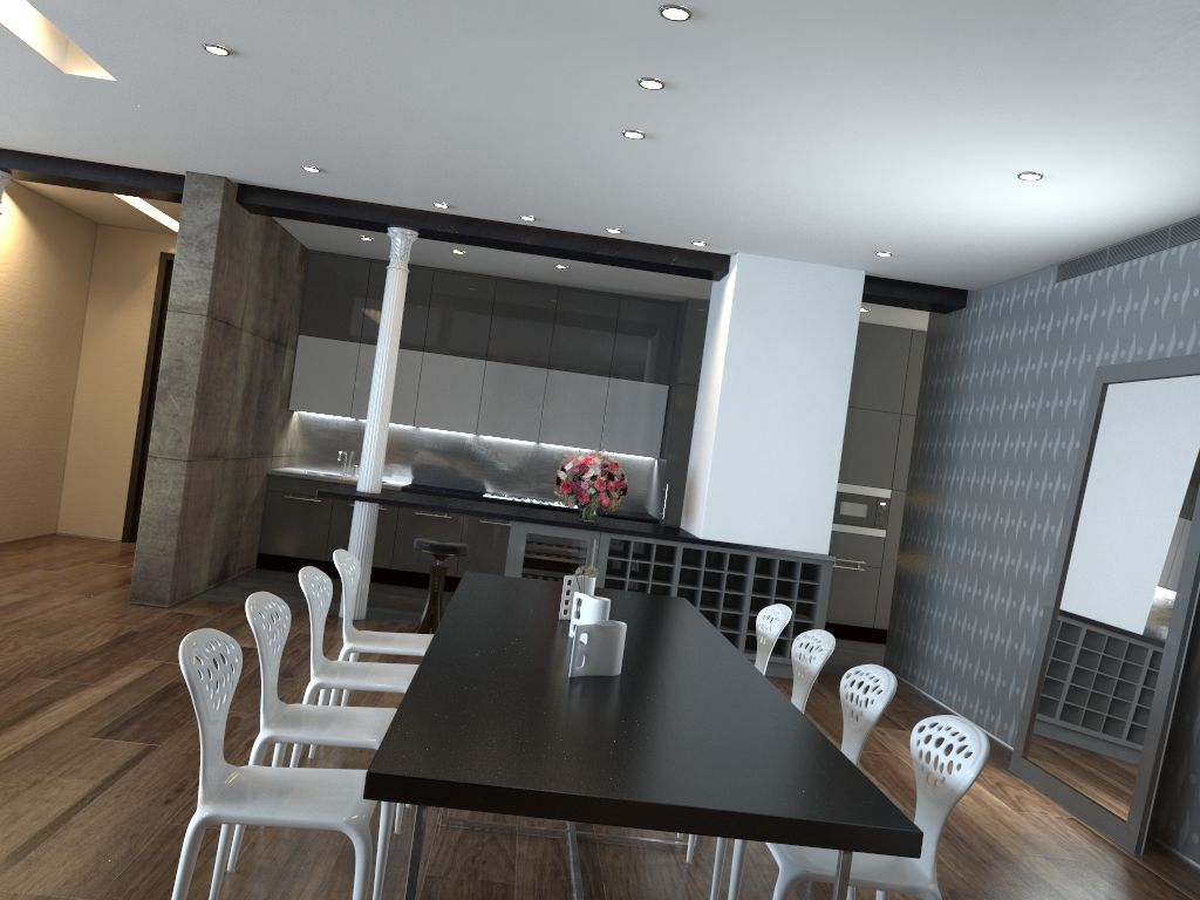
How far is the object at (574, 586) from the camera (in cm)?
444.4
